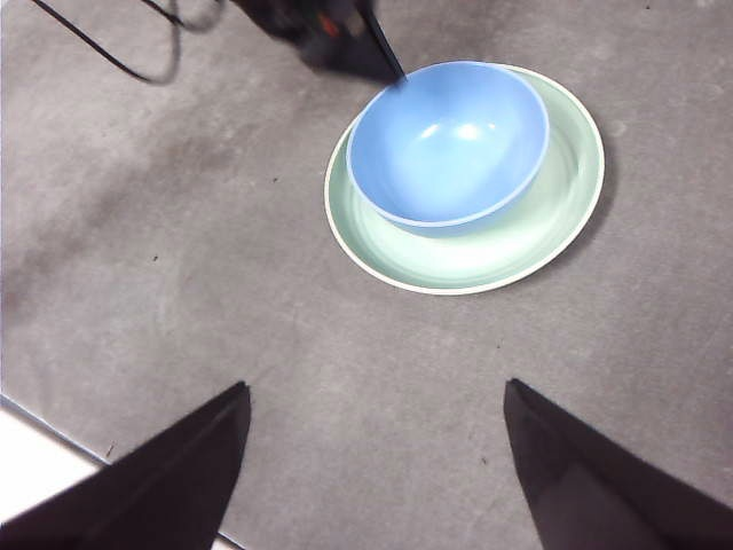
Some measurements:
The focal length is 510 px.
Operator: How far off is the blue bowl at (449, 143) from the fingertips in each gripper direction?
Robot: Right by 5.9 cm; up by 1.9 cm; forward by 32.3 cm
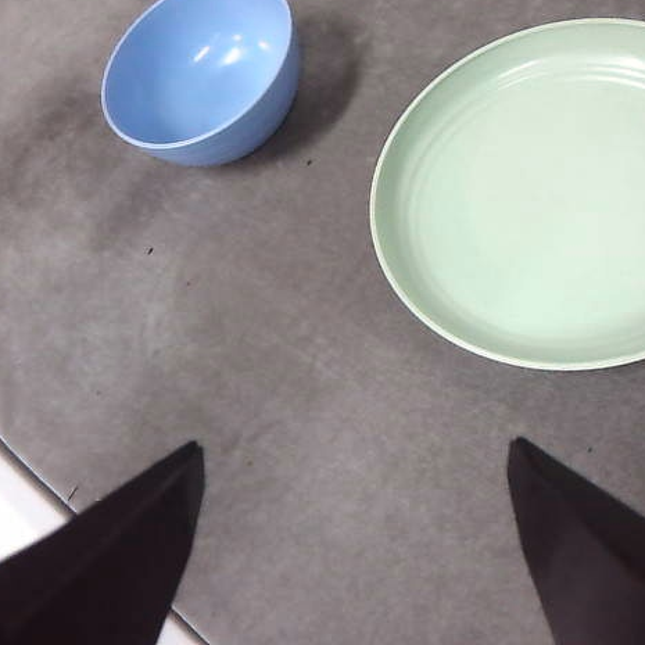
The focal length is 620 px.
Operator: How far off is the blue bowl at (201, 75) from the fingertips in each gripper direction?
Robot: Left by 11.0 cm; up by 6.6 cm; forward by 38.3 cm
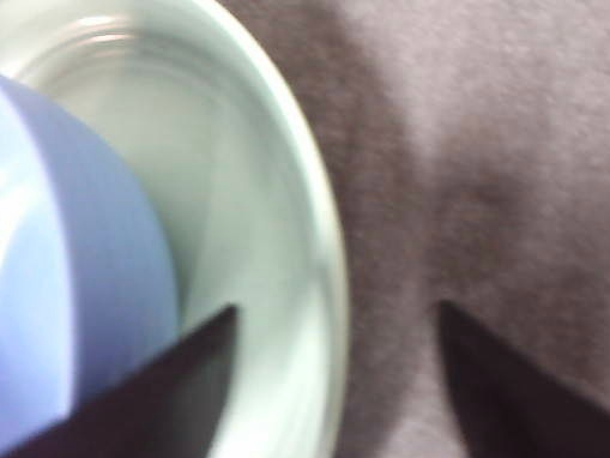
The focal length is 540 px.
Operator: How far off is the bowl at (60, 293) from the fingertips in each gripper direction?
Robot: Left by 5.0 cm; up by 2.1 cm; back by 2.1 cm
